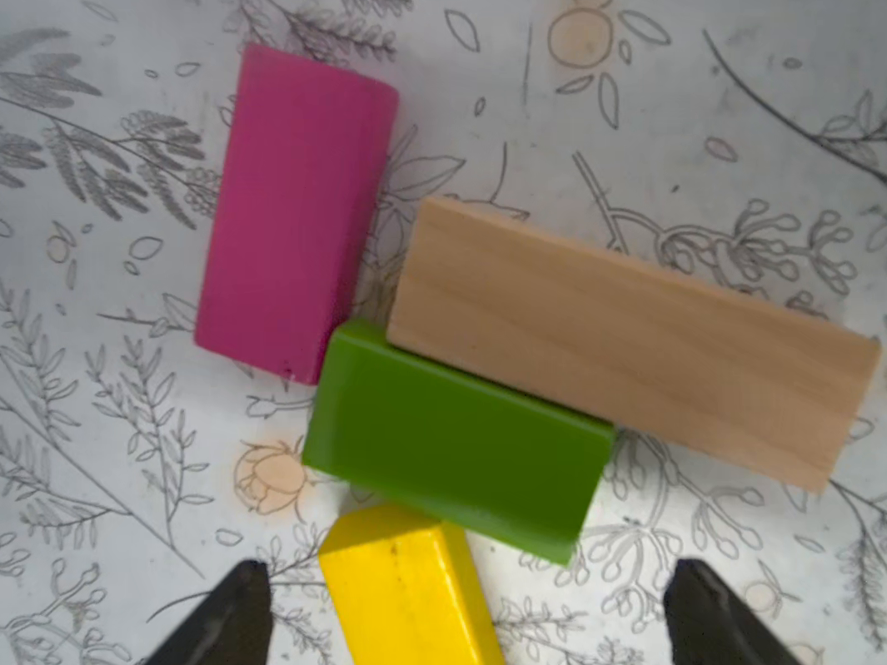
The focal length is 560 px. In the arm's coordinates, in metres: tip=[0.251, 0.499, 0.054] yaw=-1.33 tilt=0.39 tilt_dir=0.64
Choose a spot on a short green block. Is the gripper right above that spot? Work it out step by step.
Short green block: pixel (455, 444)
Where the gripper would land: (489, 519)
Error right in the image ≈ -0.007 m
Error up in the image ≈ 0.015 m
Image right, in the arm's axes = (cos(yaw), sin(yaw)) = (cos(-1.33), sin(-1.33)) = (0.238, -0.971)
Image up, in the arm's axes = (-sin(yaw), cos(yaw)) = (0.971, 0.238)
Move = error right × image right + error up × image up = -0.007 × (0.238, -0.971) + 0.015 × (0.971, 0.238) = (0.013, 0.010) m
New position = tip + move = (0.251, 0.499) + (0.013, 0.010) = (0.264, 0.509) m
Length of the move = √(0.013² + 0.010²) = 0.016 m
Lined up (within 0.02 m)? 0.016 < 0.02, so yes
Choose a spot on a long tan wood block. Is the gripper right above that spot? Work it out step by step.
Long tan wood block: pixel (630, 342)
Where the gripper would land: (489, 519)
Error right in the image ≈ 0.027 m
Error up in the image ≈ 0.036 m
Image right, in the arm's axes = (cos(yaw), sin(yaw)) = (cos(-1.33), sin(-1.33)) = (0.238, -0.971)
Image up, in the arm's axes = (-sin(yaw), cos(yaw)) = (0.971, 0.238)
Move = error right × image right + error up × image up = 0.027 × (0.238, -0.971) + 0.036 × (0.971, 0.238) = (0.041, -0.018) m
New position = tip + move = (0.251, 0.499) + (0.041, -0.018) = (0.292, 0.481) m
Length of the move = √(0.041² + (-0.018)²) = 0.045 m
Lined up (within 0.02 m)? 0.045 ≥ 0.02, so no
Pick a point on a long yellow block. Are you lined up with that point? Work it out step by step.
Long yellow block: pixel (426, 637)
Where the gripper would land: (489, 519)
Error right in the image ≈ -0.014 m
Error up in the image ≈ -0.026 m
Image right, in the arm's axes = (cos(yaw), sin(yaw)) = (cos(-1.33), sin(-1.33)) = (0.238, -0.971)
Image up, in the arm's axes = (-sin(yaw), cos(yaw)) = (0.971, 0.238)
Move = error right × image right + error up × image up = -0.014 × (0.238, -0.971) + (-0.026) × (0.971, 0.238) = (-0.029, 0.007) m
New position = tip + move = (0.251, 0.499) + (-0.029, 0.007) = (0.222, 0.506) m
Length of the move = √((-0.029)² + 0.007²) = 0.030 m
Lined up (within 0.02 m)? 0.030 ≥ 0.02, so no
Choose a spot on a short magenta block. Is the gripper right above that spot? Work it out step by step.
Short magenta block: pixel (296, 217)
Where the gripper would land: (489, 519)
Error right in the image ≈ -0.039 m
Error up in the image ≈ 0.058 m
Image right, in the arm's axes = (cos(yaw), sin(yaw)) = (cos(-1.33), sin(-1.33)) = (0.238, -0.971)
Image up, in the arm's axes = (-sin(yaw), cos(yaw)) = (0.971, 0.238)
Move = error right × image right + error up × image up = -0.039 × (0.238, -0.971) + 0.058 × (0.971, 0.238) = (0.047, 0.052) m
New position = tip + move = (0.251, 0.499) + (0.047, 0.052) = (0.298, 0.551) m
Length of the move = √(0.047² + 0.052²) = 0.070 m
Lined up (within 0.02 m)? 0.070 ≥ 0.02, so no
